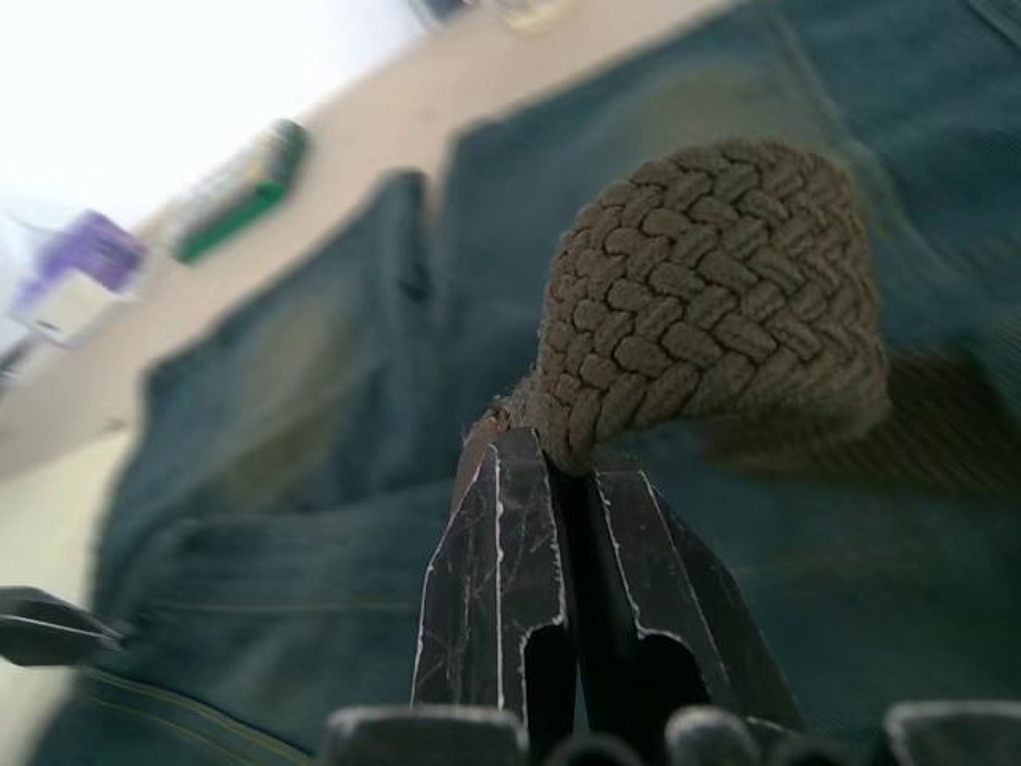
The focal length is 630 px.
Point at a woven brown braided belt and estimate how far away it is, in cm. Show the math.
Pixel: (710, 294)
Endpoints: (544, 314), (875, 289)
Apparent span = √((875 − 544)² + (314 − 289)²) = 332 px
Real span ≈ 3.9 cm
Depth = focal length × real span ÷ apparent span = 630 × 3.9 ÷ 332 = 7.4 cm
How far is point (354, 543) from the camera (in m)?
0.24
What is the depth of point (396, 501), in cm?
24.2
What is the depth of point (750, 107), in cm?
25.3
